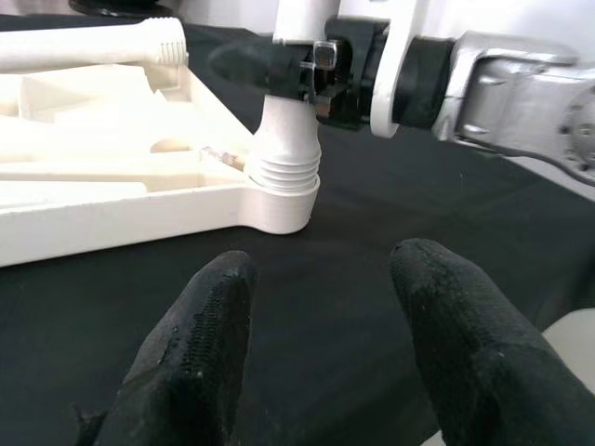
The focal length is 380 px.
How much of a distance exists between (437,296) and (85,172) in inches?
9.98

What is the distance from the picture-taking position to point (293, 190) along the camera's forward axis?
0.27 meters

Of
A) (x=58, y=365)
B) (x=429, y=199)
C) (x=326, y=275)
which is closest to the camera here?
(x=58, y=365)

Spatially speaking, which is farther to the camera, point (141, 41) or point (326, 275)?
point (141, 41)

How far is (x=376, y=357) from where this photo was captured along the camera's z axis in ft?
0.70

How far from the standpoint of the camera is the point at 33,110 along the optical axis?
0.35 m

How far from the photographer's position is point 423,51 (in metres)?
0.20

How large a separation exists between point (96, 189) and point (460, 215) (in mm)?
303

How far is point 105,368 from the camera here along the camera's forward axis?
7.31 inches

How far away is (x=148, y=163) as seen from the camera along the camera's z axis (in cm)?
27.4

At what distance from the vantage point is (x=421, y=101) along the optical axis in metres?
0.20

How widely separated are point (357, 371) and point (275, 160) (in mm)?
138

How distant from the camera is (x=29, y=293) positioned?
0.21 meters

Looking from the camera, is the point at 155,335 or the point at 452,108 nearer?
the point at 155,335

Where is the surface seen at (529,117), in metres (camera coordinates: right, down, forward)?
(0.110, -0.050, 0.183)

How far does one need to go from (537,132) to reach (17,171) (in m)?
0.30

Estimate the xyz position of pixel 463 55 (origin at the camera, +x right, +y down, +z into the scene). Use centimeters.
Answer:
(8.0, -8.1, 18.6)

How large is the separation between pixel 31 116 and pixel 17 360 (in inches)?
9.55

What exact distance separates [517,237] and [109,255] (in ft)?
1.10

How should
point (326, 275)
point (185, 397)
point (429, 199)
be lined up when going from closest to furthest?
1. point (185, 397)
2. point (326, 275)
3. point (429, 199)

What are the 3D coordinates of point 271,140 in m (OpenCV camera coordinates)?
(-0.017, -0.053, 0.252)

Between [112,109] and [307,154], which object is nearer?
[307,154]

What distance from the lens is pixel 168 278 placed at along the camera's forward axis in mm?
233
